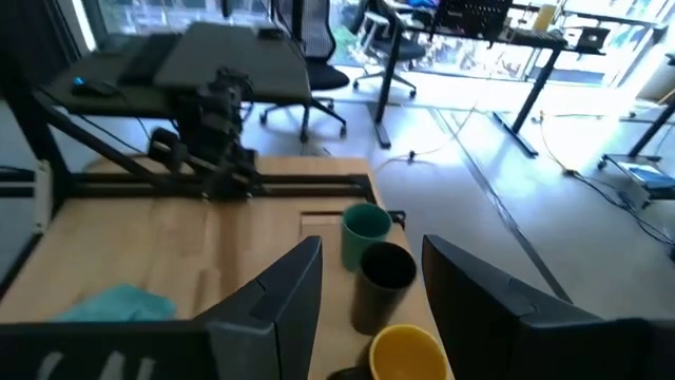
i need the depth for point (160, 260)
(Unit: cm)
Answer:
71.5cm
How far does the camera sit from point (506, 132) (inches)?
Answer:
138.5in
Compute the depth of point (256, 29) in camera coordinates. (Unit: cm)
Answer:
144.3cm
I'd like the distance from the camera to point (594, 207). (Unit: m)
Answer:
2.734m
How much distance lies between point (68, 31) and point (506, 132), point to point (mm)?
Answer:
4227mm
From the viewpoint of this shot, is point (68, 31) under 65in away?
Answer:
no
